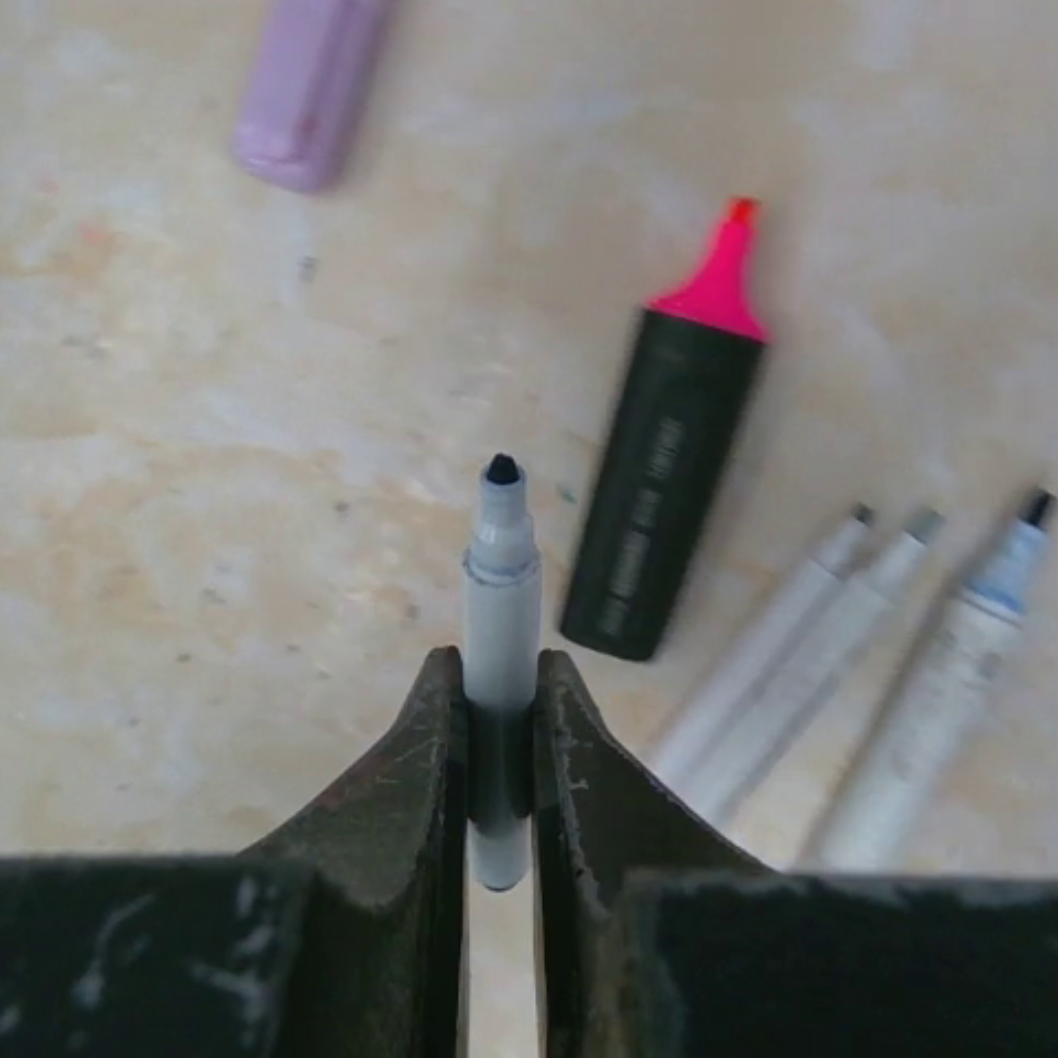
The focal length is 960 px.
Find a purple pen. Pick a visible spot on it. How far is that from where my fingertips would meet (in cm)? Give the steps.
Where the fingertips would meet: at (510, 667), depth ~ 14.9 cm
Purple pen: at (298, 115), depth ~ 19.9 cm
Forward = object depth - fingertip depth = 19.9 - 14.9 = 5.0 cm
Right of the fingertips ~ -4.6 cm
Down from the fingertips ~ -10.8 cm
Straight-line distance = sqrt(forward**2 + right**2 + down**2) = sqrt(5.0**2 + (-4.6)**2 + (-10.8)**2) = 12.8 cm
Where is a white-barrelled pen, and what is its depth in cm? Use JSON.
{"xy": [818, 574], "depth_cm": 20.4}
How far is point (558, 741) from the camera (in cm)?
10.3
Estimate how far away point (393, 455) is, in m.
0.223
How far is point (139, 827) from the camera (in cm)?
24.9
